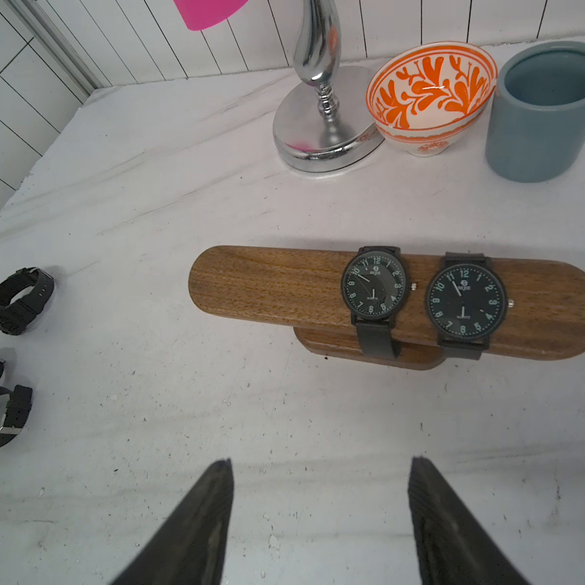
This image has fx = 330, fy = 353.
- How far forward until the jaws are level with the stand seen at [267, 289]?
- About 13.9 centimeters.
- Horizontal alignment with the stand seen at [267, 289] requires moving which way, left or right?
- Left.
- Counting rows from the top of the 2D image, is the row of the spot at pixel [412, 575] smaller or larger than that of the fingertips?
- Larger.
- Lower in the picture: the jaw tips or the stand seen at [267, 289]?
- The jaw tips.
